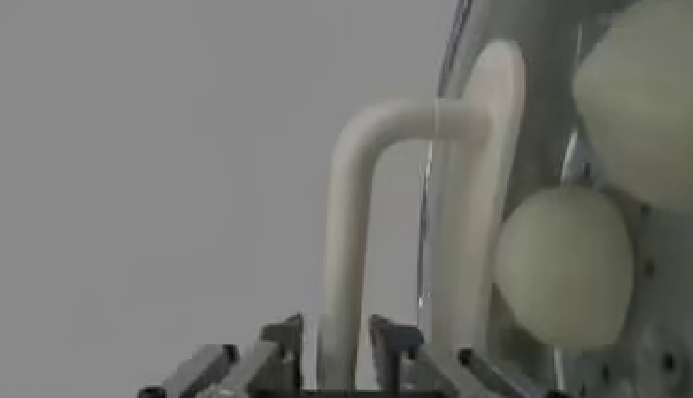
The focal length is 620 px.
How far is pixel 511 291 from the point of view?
11.39 inches

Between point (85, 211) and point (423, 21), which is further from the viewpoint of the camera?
point (85, 211)

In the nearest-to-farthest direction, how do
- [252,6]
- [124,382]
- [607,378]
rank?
1. [607,378]
2. [252,6]
3. [124,382]

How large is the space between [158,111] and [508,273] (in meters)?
0.335

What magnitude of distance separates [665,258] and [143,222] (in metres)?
0.417

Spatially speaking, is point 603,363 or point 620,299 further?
point 603,363

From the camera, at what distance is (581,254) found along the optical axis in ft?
0.905

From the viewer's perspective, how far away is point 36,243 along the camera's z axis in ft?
1.735

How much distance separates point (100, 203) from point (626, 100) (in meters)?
0.446

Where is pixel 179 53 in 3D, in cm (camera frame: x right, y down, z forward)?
(-13.4, -11.6, 48.3)

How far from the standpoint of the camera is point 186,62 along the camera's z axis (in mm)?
487

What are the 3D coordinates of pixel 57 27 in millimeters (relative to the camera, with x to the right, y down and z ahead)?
(-227, -135, 468)

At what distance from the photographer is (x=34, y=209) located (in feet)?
1.713

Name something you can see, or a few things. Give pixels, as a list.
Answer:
- white lid handle (359, 239)

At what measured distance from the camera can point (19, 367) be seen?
54.8 centimetres

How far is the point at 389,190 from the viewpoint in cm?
55.3

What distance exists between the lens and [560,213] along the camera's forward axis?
0.942ft

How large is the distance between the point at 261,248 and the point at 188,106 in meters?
0.140
